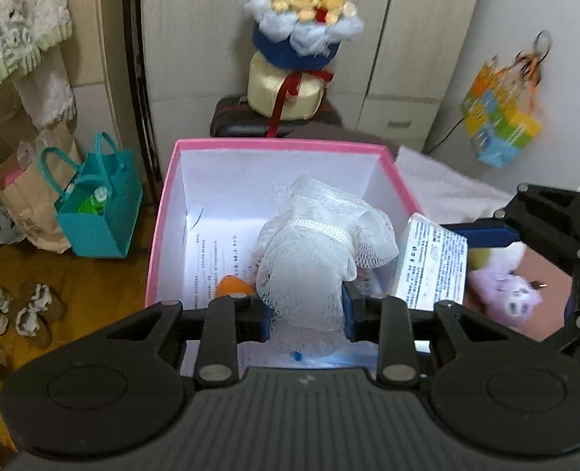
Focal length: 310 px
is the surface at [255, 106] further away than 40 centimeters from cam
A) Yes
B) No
A
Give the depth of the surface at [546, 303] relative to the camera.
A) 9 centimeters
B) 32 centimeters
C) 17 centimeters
B
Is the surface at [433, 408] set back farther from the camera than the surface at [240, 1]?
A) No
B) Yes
A
